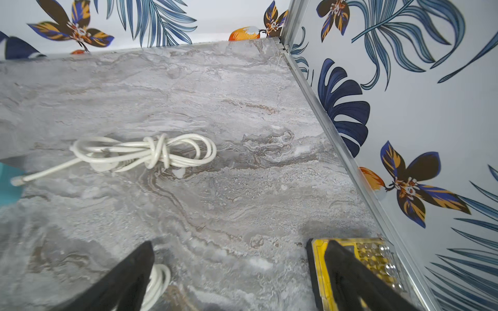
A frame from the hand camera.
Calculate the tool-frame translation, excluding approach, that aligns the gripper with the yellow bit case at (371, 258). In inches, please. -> 6.7 inches right, 5.2 inches down
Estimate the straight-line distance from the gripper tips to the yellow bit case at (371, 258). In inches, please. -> 9.2 inches
